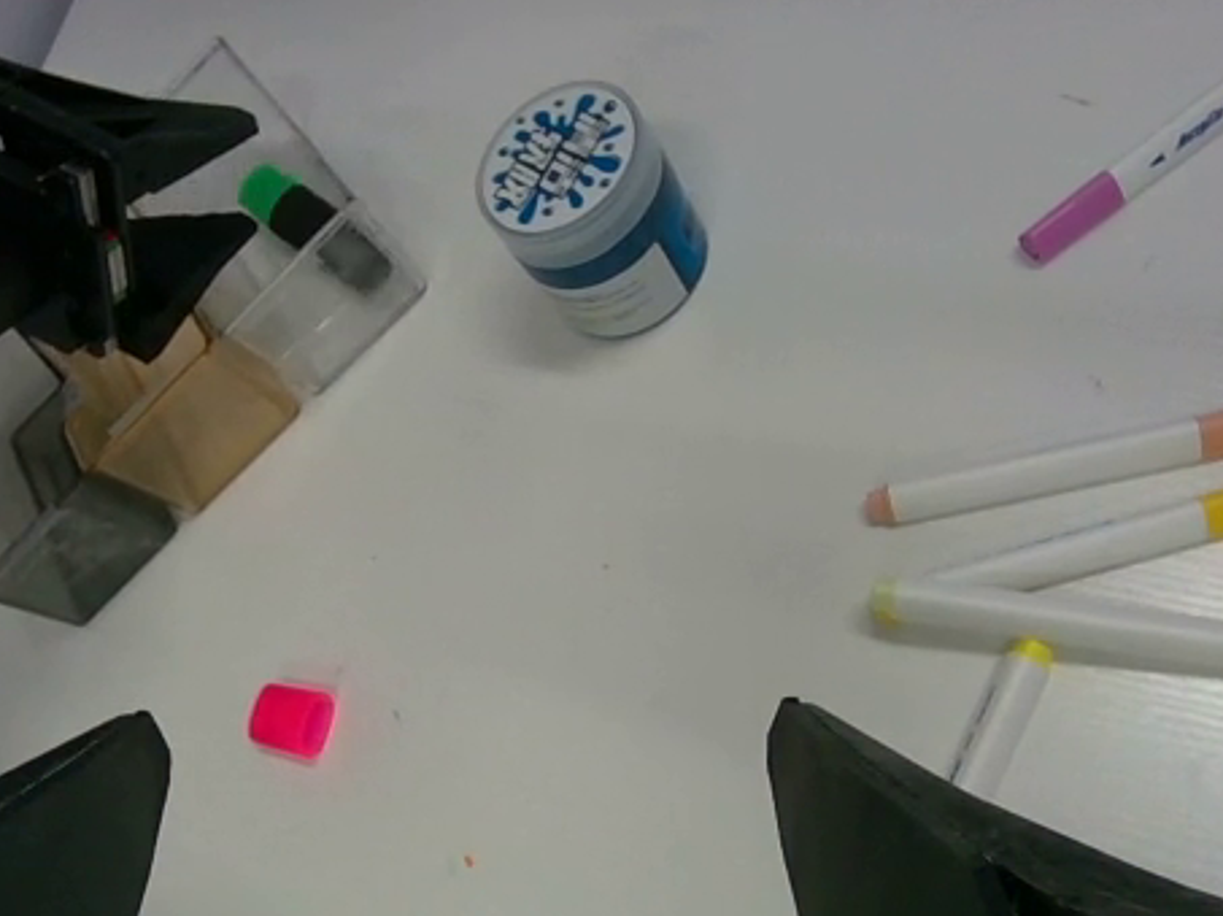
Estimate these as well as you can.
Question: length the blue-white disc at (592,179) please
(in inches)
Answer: ~3.6 in

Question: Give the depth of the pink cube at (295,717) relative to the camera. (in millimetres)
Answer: ~419 mm

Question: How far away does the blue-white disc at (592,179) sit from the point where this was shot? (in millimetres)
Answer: ~358 mm

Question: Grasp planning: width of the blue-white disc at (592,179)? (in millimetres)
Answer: ~62 mm

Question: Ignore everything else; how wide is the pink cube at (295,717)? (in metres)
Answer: ~0.033 m

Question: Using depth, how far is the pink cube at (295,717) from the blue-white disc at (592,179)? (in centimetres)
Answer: ~22.7 cm

